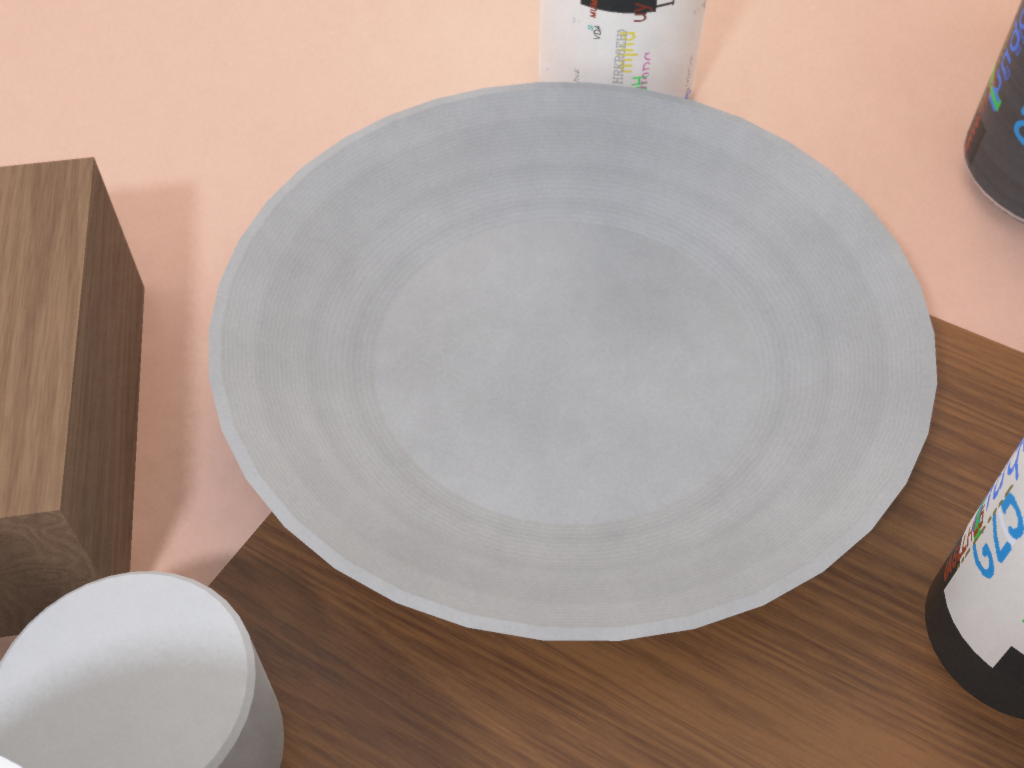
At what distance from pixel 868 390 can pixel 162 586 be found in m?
0.176

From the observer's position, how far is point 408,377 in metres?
0.304

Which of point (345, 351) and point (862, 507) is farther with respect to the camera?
point (345, 351)

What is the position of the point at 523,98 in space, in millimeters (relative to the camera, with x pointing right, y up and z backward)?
(4, 88, -346)

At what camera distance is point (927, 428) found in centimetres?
26.9

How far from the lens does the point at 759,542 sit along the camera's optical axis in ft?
0.850

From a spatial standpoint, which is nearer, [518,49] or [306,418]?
[306,418]

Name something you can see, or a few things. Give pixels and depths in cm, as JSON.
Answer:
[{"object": "plate", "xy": [572, 361], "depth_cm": 30.8}]

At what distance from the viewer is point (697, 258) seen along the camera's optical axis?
331 millimetres

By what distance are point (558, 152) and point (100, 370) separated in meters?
0.152

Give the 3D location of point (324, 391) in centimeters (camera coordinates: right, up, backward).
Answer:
(-4.9, -0.2, -29.4)

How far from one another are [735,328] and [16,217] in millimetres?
191

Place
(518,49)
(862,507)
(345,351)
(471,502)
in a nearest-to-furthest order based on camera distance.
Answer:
(862,507) → (471,502) → (345,351) → (518,49)

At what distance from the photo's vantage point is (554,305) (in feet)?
1.050

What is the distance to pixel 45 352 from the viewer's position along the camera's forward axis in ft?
0.826

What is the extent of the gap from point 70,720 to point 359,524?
0.075 metres

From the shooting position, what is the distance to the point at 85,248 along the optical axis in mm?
272

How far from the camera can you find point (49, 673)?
8.59 inches
